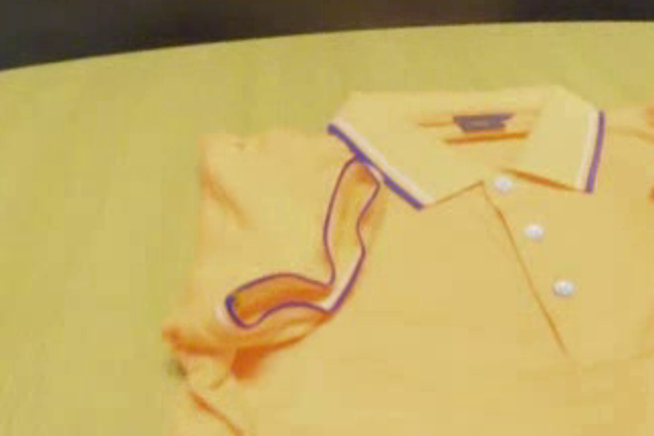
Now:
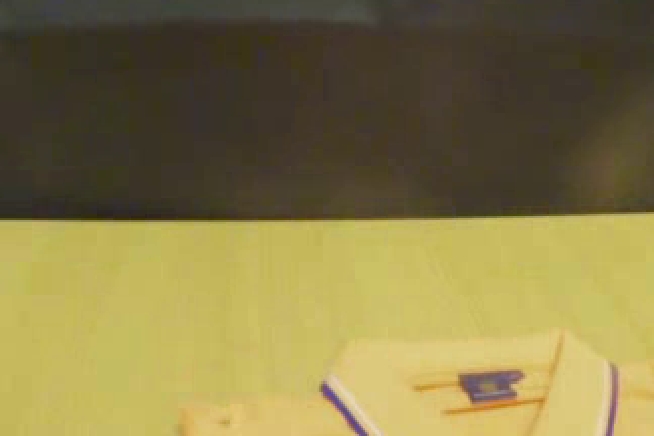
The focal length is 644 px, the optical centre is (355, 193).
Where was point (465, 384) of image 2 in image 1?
[459, 122]
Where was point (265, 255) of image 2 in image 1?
[285, 62]
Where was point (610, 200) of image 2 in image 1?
[606, 16]
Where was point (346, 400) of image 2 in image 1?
[350, 135]
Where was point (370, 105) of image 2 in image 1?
out of view
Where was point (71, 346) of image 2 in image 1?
[112, 129]
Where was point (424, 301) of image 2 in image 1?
[426, 79]
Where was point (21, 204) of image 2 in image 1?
[74, 57]
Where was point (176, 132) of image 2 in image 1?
out of view
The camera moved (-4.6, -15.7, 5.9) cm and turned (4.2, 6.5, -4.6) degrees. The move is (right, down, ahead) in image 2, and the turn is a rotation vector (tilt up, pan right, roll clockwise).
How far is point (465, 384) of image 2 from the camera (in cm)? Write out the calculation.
In image 1: (459, 122)
Lens distortion: too large to triangulate
Depth ≈ 38.0 cm
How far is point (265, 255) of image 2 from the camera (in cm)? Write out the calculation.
In image 1: (285, 62)
Lens distortion: too large to triangulate
Depth ≈ 51.2 cm
